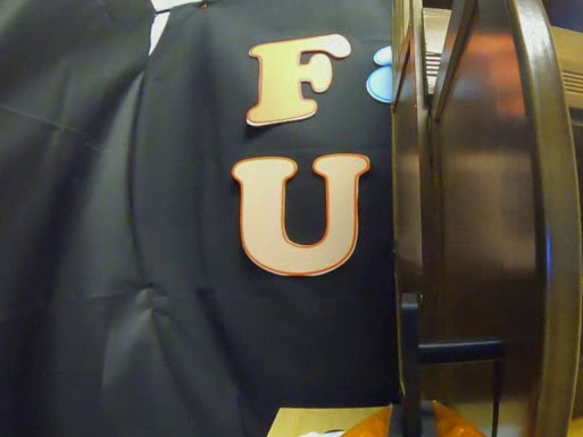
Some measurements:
Q1. Which is farther out, point [199, 109] or point [326, 347]?
[A] point [326, 347]
[B] point [199, 109]
A1. [B]

Q2. Report the depth value at point [560, 200].
[A] 3.6 cm
[B] 8.5 cm
[C] 2.4 cm
[D] 5.6 cm
A2. [B]

Q3. distance from camera to point [255, 410]?
[A] 164.9 cm
[B] 87.5 cm
A3. [B]

Q4. How far do you reckon point [122, 83] is from point [560, 200]?
[A] 53.9 cm
[B] 118.0 cm
A4. [B]

Q5. What's the as-the-crow-flies distance from point [199, 109] to point [255, 410]?
[A] 57.2 cm
[B] 19.8 cm
[C] 97.3 cm
[D] 33.6 cm
A5. [C]

Q6. Please report the distance between the lens and point [113, 174].
[A] 91.3 cm
[B] 132.5 cm
A6. [A]

Q7. Is the camera more than 60 cm away from point [117, 287]?
[A] Yes
[B] No
A7. [A]

Q8. Depth reading at point [122, 83]?
[A] 97.2 cm
[B] 58.9 cm
[C] 35.7 cm
[D] 21.6 cm
A8. [A]

